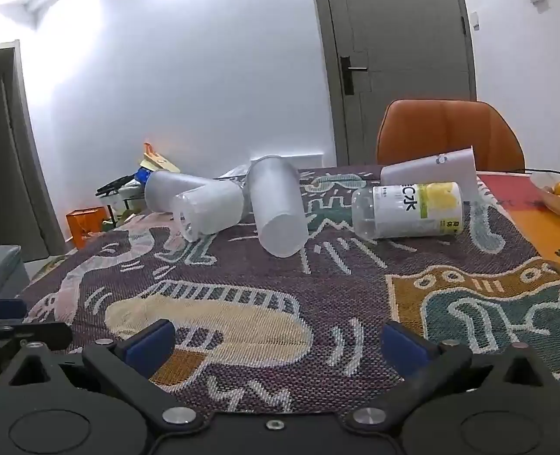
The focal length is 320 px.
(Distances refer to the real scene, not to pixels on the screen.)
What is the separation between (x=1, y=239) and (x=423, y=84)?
370.9 cm

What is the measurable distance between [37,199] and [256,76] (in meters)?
2.069

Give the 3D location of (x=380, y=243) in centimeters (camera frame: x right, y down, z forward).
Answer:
(11.6, 1.8, 36.0)

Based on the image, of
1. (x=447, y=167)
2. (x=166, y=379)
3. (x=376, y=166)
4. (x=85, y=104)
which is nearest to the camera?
(x=166, y=379)

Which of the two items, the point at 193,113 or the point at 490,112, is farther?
the point at 193,113

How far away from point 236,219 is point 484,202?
14.09 inches

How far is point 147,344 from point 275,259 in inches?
10.58

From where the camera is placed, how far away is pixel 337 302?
0.274 m

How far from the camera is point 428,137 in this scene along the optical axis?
0.850 m

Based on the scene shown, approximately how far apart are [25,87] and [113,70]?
108.0 centimetres

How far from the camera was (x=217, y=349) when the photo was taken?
0.240 m

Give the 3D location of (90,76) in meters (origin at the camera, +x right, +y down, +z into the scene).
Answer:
(-1.371, -1.129, 1.890)

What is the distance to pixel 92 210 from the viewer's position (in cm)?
227.4

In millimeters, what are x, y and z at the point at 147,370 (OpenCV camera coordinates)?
(-46, 49, 98)

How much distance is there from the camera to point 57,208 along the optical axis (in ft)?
7.679

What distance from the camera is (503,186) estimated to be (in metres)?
0.523

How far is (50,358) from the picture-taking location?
0.067 meters

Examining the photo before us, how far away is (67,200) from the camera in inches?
93.16

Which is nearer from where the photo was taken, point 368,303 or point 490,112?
point 368,303

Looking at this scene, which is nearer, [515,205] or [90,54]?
[515,205]

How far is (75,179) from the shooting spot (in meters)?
2.276

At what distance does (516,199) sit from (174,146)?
198.5cm

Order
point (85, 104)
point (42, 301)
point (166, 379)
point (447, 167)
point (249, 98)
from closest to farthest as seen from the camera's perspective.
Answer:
point (166, 379)
point (42, 301)
point (447, 167)
point (249, 98)
point (85, 104)
